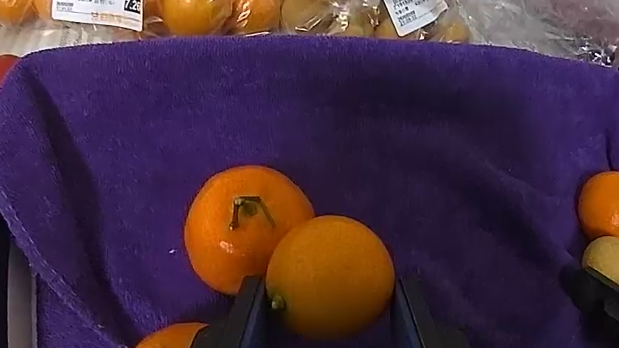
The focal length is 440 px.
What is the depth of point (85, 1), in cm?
17.4
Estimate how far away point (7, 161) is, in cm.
11.8
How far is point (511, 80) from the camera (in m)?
0.202
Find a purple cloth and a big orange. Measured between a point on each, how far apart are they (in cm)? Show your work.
Purple cloth: pixel (465, 155), depth ≈ 19.8 cm
Big orange: pixel (239, 216), depth ≈ 12.5 cm
Gap in the image plane ≈ 9.2 cm
Depth gap = 19.8 - 12.5 = 7.3 cm
Straight-line distance = sqrt(gap in the image plane^2 + depth gap^2) = sqrt(9.2^2 + 7.3^2) = 11.7 cm
